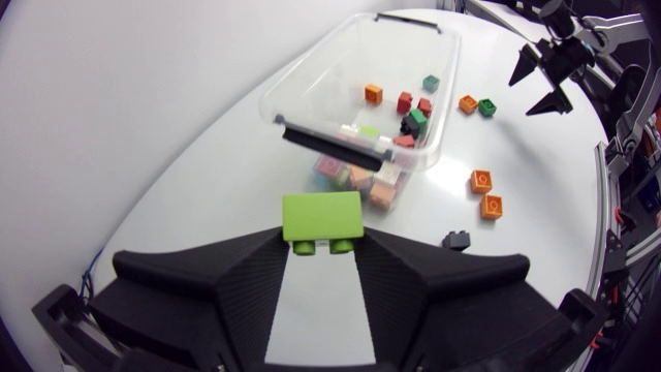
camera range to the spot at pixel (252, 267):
2.5 in
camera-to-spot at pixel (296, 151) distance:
16.6 in
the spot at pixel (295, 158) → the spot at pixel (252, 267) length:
14.0 in
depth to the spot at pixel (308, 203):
4.1 in
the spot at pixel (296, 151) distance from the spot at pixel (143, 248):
15.0 in
